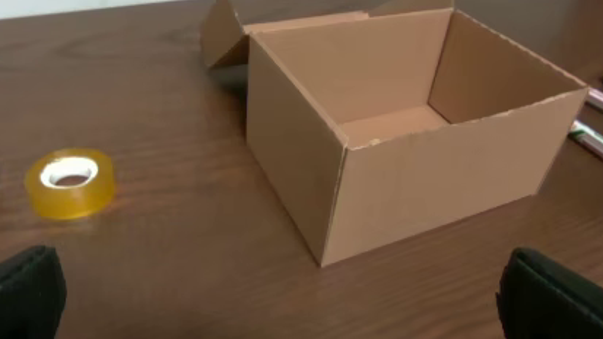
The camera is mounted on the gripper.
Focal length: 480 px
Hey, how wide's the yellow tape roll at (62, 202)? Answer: 5.4 centimetres
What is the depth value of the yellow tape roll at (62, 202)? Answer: 30.8 centimetres
